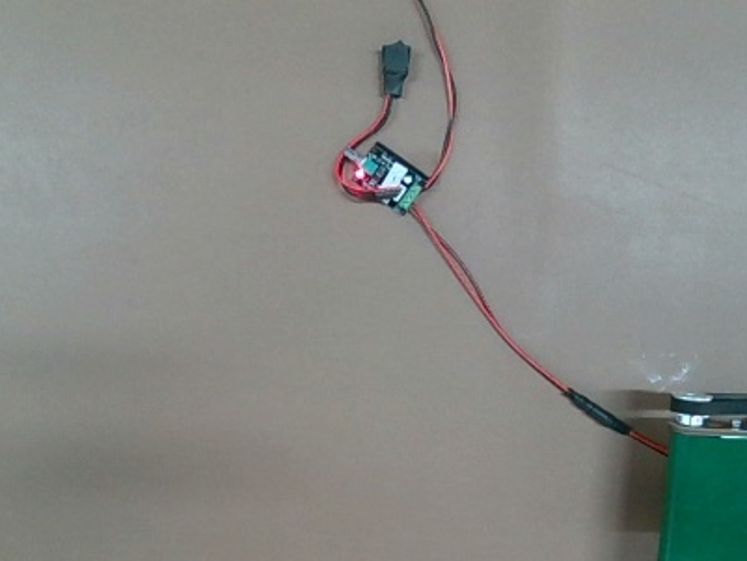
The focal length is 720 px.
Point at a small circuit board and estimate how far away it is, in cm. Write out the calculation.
Position in the image: (392, 174)
Edge pixels: (362, 159), (417, 197)
Size in the image = √((417 - 362)² + (197 - 159)²) = 67 px
Physical size ≈ 5.0 cm
Distance = focal length · physical size / size in the image = 720 · 5.0 / 67 = 53.7 cm
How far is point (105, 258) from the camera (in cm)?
56.7
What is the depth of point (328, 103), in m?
0.55
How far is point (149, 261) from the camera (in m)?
0.57
